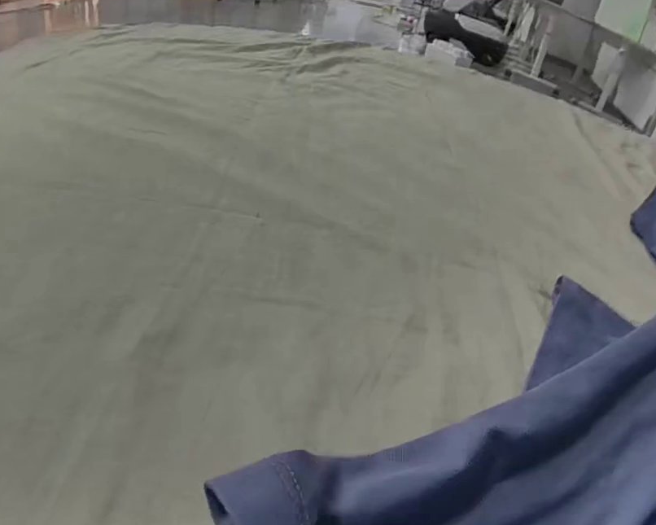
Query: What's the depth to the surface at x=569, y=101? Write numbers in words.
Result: three thousand four hundred sixteen millimetres
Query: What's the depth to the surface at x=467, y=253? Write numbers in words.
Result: three hundred twenty-nine millimetres
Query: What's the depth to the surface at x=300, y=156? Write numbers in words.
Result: four hundred six millimetres
